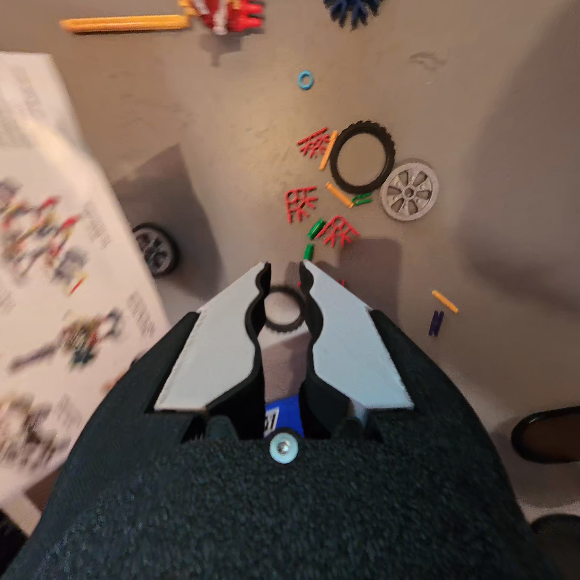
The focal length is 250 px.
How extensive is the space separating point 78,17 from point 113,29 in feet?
0.092

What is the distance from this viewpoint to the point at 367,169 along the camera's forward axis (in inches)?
7.06

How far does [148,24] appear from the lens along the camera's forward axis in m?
0.159

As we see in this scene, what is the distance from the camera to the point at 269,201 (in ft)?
0.635

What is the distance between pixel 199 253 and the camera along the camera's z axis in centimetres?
21.3

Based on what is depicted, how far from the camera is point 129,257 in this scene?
0.126 metres

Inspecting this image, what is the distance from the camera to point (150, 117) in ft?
0.597

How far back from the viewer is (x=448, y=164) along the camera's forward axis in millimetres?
173

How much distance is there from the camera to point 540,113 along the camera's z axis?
15.9 centimetres

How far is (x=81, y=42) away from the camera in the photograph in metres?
0.170

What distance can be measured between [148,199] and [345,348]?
0.670 ft

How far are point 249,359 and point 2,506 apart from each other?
23.72 inches

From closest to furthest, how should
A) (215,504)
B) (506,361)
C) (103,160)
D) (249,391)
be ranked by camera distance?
1. (215,504)
2. (249,391)
3. (103,160)
4. (506,361)

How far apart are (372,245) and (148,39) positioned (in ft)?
0.694

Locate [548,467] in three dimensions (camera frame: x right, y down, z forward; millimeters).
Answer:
(253, 175, 244)

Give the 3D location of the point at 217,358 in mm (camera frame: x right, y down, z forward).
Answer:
(-22, 21, 76)

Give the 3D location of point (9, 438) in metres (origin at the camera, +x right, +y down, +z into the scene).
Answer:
(-0.125, 0.066, 0.109)

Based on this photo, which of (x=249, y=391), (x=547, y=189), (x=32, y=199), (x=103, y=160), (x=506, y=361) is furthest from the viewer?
(x=506, y=361)

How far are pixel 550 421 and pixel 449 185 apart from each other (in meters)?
0.230

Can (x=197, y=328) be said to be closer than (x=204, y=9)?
Yes

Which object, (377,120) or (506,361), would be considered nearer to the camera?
(377,120)

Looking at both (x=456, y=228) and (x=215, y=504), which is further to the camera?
(x=456, y=228)

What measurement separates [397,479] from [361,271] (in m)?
0.169
